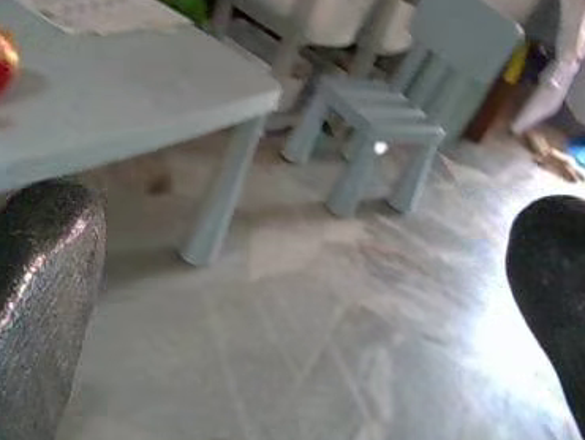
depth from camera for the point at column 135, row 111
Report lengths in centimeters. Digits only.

91.0

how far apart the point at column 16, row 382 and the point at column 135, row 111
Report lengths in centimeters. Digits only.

88.1

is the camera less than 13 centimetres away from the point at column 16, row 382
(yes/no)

yes

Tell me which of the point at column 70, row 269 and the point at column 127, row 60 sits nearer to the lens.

point at column 70, row 269

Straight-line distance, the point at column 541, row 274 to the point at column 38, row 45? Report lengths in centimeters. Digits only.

100.5

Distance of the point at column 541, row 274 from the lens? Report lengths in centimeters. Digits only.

9.5

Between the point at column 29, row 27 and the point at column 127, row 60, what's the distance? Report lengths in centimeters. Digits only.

16.3

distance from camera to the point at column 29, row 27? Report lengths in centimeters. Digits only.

99.0

